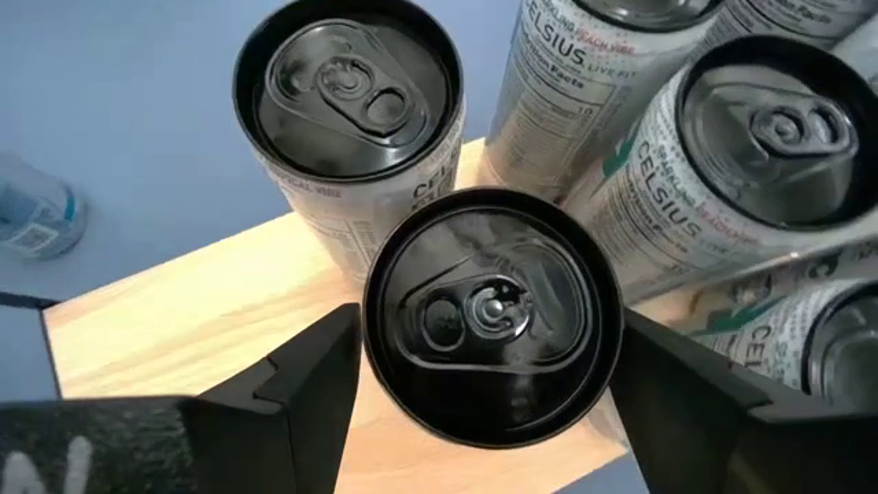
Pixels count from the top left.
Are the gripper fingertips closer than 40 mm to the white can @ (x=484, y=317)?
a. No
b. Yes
b

